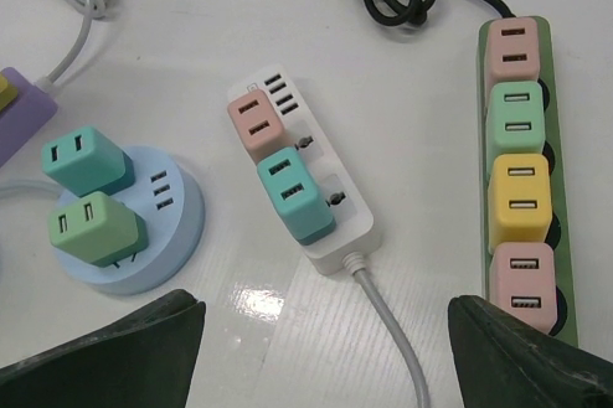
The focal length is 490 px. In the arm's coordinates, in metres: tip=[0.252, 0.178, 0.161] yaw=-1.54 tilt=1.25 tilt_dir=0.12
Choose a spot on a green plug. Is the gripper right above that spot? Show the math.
Green plug: at (96, 230)
Spot straight below the gripper: (388, 365)
Offset right in the image ≈ -0.163 m
Offset up in the image ≈ 0.073 m
Image right, in the arm's axes = (cos(yaw), sin(yaw)) = (cos(-1.54), sin(-1.54)) = (0.031, -1.000)
Image up, in the arm's axes = (-sin(yaw), cos(yaw)) = (1.000, 0.031)
Move = offset right · image right + offset up · image up = -0.163 · (0.031, -1.000) + 0.073 · (1.000, 0.031) = (0.068, 0.165) m
Target = tip + move = (0.252, 0.178) + (0.068, 0.165) = (0.320, 0.343) m
Distance to move = √(0.068² + 0.165²) = 0.178 m
Lined up (within 0.02 m)? 0.178 ≥ 0.02, so no
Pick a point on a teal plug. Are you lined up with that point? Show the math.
Teal plug: at (292, 189)
Spot straight below the gripper: (388, 365)
Offset right in the image ≈ -0.040 m
Offset up in the image ≈ 0.085 m
Image right, in the arm's axes = (cos(yaw), sin(yaw)) = (cos(-1.54), sin(-1.54)) = (0.031, -1.000)
Image up, in the arm's axes = (-sin(yaw), cos(yaw)) = (1.000, 0.031)
Move = offset right · image right + offset up · image up = -0.040 · (0.031, -1.000) + 0.085 · (1.000, 0.031) = (0.084, 0.043) m
Target = tip + move = (0.252, 0.178) + (0.084, 0.043) = (0.336, 0.221) m
Distance to move = √(0.084² + 0.043²) = 0.094 m
Lined up (within 0.02 m)? 0.094 ≥ 0.02, so no
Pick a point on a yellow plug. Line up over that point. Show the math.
Yellow plug: at (521, 205)
Spot straight below the gripper: (388, 365)
Offset right in the image ≈ 0.075 m
Offset up in the image ≈ 0.065 m
Image right, in the arm's axes = (cos(yaw), sin(yaw)) = (cos(-1.54), sin(-1.54)) = (0.031, -1.000)
Image up, in the arm's axes = (-sin(yaw), cos(yaw)) = (1.000, 0.031)
Move = offset right · image right + offset up · image up = 0.075 · (0.031, -1.000) + 0.065 · (1.000, 0.031) = (0.067, -0.073) m
Target = tip + move = (0.252, 0.178) + (0.067, -0.073) = (0.319, 0.105) m
Distance to move = √(0.067² + (-0.073)²) = 0.099 m
Already lined up (within 0.02 m)? 0.099 ≥ 0.02, so no
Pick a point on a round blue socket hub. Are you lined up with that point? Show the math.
Round blue socket hub: at (165, 196)
Spot straight below the gripper: (388, 365)
Offset right in the image ≈ -0.148 m
Offset up in the image ≈ 0.115 m
Image right, in the arm's axes = (cos(yaw), sin(yaw)) = (cos(-1.54), sin(-1.54)) = (0.031, -1.000)
Image up, in the arm's axes = (-sin(yaw), cos(yaw)) = (1.000, 0.031)
Move = offset right · image right + offset up · image up = -0.148 · (0.031, -1.000) + 0.115 · (1.000, 0.031) = (0.110, 0.152) m
Target = tip + move = (0.252, 0.178) + (0.110, 0.152) = (0.362, 0.330) m
Distance to move = √(0.110² + 0.152²) = 0.188 m
Lined up (within 0.02 m)? 0.188 ≥ 0.02, so no
